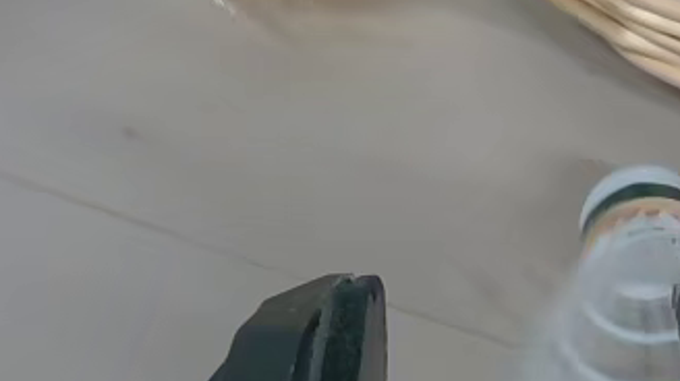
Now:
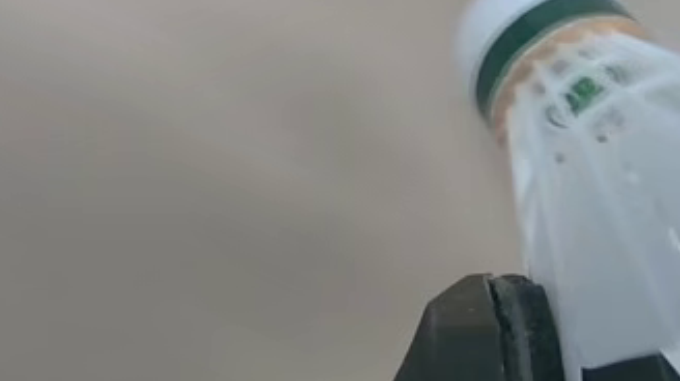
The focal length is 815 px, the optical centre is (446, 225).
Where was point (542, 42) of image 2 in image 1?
moved
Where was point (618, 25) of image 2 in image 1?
moved
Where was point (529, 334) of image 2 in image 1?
on the gripper
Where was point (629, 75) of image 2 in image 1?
moved
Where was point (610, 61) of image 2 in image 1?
moved
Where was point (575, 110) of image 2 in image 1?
moved
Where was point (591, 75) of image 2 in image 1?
moved
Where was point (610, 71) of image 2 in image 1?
moved
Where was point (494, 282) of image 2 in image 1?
on the gripper
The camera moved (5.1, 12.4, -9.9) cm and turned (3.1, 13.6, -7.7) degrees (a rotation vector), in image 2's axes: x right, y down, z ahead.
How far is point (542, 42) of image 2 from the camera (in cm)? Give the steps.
In image 1: it moved, so can't triangulate
Depth ~ 11.1 cm
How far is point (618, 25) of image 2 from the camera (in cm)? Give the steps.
In image 1: it moved, so can't triangulate
Depth ~ 11.5 cm
